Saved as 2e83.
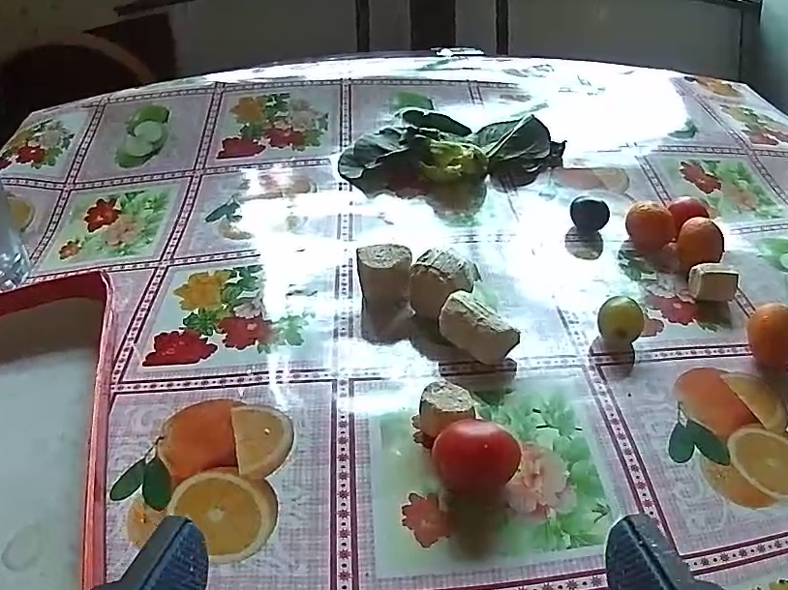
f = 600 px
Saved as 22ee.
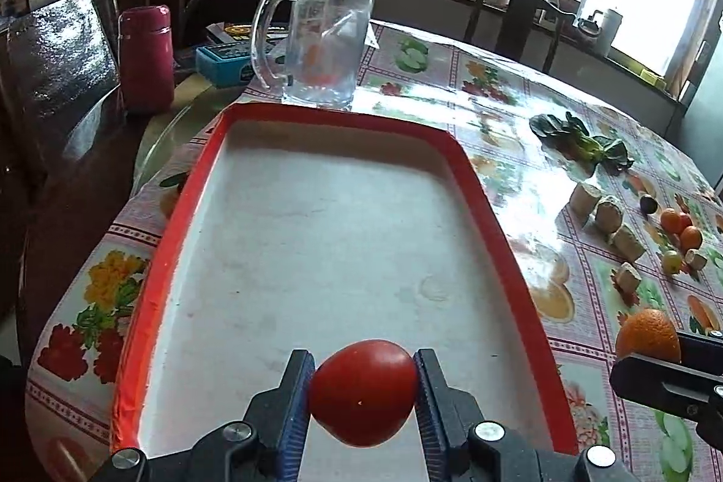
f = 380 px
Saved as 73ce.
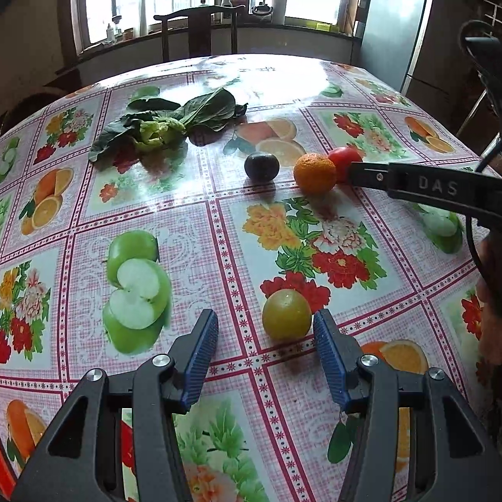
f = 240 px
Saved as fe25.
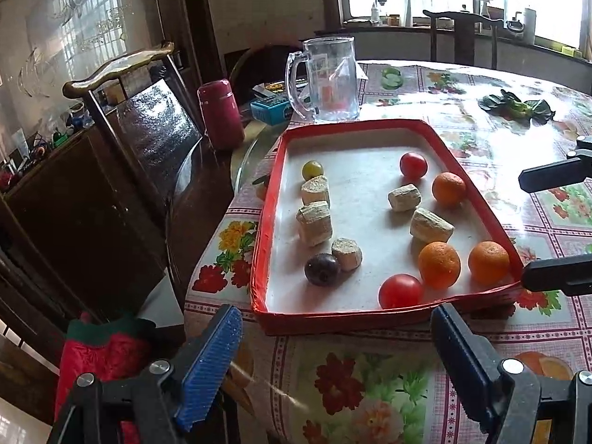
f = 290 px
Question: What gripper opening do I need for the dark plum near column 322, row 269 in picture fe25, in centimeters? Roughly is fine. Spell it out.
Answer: Three centimetres

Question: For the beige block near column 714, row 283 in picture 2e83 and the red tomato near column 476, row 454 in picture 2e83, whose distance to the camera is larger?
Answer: The beige block

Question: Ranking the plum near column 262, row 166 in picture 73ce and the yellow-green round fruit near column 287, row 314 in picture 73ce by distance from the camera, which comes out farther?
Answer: The plum

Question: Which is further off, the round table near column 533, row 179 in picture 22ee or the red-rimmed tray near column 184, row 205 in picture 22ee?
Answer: The round table

